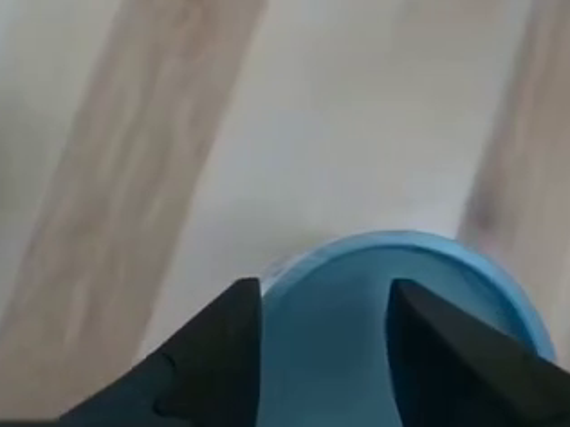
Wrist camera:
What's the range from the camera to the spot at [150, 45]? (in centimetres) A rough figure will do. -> 19 cm
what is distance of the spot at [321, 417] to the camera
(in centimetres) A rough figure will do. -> 11 cm
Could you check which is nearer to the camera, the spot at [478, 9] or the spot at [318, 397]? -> The spot at [318, 397]
